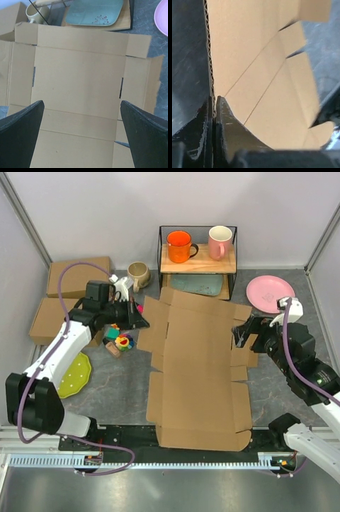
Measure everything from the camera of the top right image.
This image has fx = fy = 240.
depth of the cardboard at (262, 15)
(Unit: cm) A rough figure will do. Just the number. 40
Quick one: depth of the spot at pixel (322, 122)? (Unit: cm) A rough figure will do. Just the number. 60
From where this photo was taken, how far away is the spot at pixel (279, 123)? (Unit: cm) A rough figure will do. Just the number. 47
